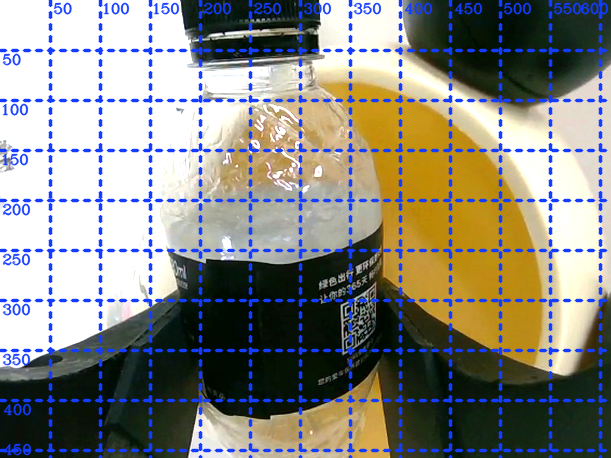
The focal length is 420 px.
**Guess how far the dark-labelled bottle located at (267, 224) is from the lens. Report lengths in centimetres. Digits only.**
10

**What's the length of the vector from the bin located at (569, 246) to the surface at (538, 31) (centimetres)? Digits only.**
7

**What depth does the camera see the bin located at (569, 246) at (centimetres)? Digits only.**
13

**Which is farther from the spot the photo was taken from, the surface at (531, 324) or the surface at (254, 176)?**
surface at (531, 324)

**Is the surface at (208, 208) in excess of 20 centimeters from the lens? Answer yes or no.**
no

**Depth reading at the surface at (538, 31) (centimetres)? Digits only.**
12

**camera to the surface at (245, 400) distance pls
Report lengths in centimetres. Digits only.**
11

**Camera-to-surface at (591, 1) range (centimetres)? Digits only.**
11

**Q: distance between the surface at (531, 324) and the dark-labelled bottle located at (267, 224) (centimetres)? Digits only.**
10

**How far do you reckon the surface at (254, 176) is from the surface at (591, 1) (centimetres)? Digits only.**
10

